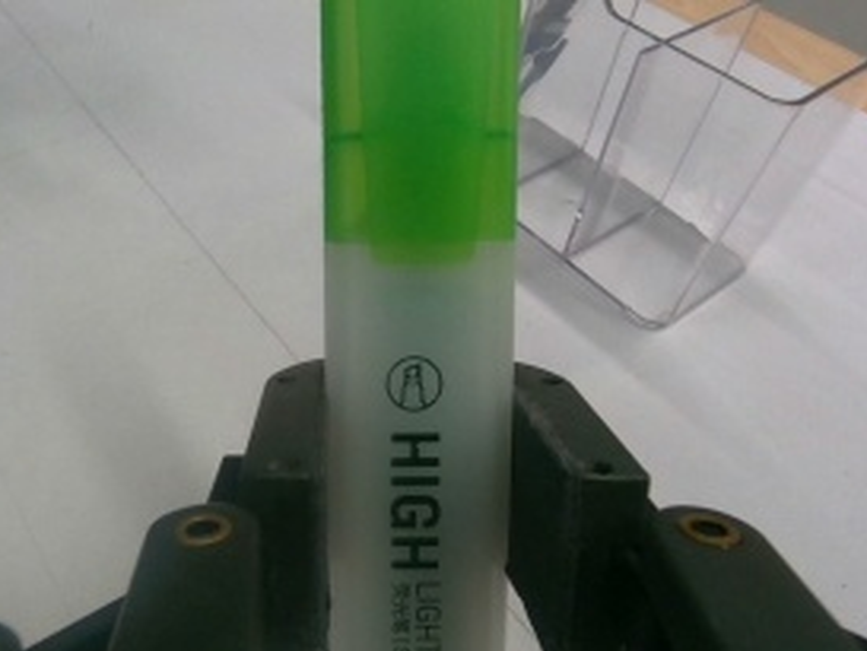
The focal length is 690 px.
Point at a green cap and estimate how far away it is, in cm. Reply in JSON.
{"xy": [420, 55], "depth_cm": 7.5}
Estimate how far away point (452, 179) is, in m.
0.077
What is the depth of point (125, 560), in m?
0.182
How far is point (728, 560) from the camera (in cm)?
6.6
